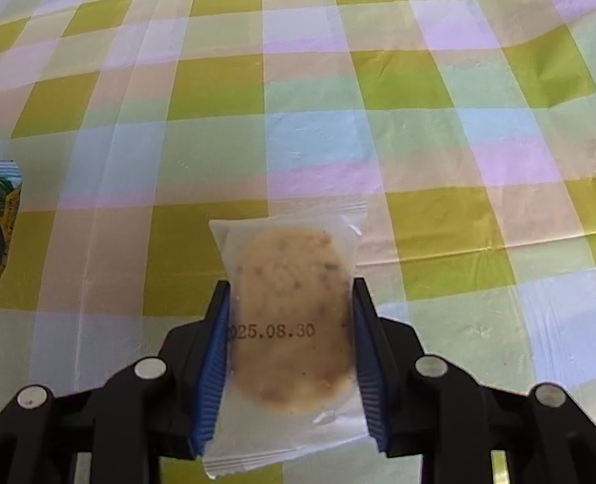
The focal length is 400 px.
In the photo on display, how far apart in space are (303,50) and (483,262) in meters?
0.17

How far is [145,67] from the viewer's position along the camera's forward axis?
9.16 inches

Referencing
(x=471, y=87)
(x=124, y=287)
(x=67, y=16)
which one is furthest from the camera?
(x=67, y=16)

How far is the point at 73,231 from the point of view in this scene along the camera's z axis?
0.588 feet

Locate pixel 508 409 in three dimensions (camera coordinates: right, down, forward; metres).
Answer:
(0.045, 0.037, 0.073)

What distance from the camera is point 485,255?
177mm

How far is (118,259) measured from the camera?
0.17 metres

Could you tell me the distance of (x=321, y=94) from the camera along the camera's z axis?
221mm

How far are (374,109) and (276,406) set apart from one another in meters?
0.17

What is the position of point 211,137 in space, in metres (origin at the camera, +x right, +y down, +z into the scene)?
(-0.046, -0.055, 0.206)

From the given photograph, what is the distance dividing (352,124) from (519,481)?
7.42 inches

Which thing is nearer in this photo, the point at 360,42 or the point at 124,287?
the point at 124,287

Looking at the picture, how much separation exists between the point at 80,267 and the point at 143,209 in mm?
42

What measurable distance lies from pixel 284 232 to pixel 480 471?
87mm

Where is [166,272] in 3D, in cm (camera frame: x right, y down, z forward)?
(-5.8, 1.4, 17.2)

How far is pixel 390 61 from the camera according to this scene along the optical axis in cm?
23.4

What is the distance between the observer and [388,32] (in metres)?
0.25

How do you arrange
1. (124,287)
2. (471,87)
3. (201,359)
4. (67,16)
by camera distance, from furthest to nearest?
1. (67,16)
2. (471,87)
3. (124,287)
4. (201,359)

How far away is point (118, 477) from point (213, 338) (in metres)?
0.04

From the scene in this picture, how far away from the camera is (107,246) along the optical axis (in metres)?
0.18

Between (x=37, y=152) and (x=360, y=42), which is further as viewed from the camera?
(x=360, y=42)

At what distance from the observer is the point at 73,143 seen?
203mm

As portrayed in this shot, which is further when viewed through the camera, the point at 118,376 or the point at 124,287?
the point at 124,287
